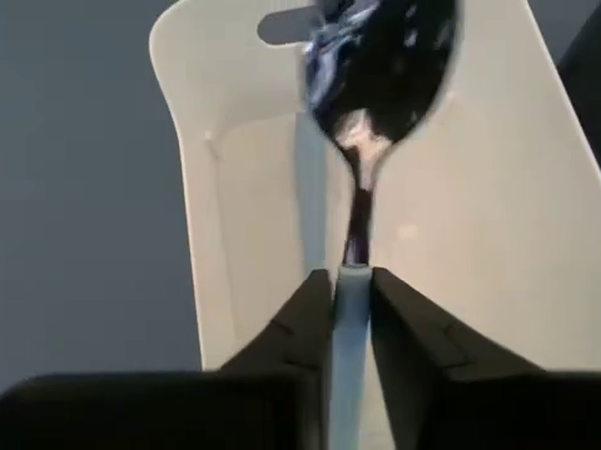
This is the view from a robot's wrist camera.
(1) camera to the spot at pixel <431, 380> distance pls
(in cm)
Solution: 6.2 cm
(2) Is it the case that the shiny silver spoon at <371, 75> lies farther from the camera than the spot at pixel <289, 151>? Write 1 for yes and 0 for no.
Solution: 0
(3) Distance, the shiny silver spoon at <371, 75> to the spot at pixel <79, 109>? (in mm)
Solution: 202 mm
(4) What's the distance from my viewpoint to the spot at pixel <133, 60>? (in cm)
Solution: 24.3 cm
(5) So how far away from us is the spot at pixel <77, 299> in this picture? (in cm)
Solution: 19.9 cm
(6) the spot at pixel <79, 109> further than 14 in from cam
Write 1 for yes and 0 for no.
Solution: 0
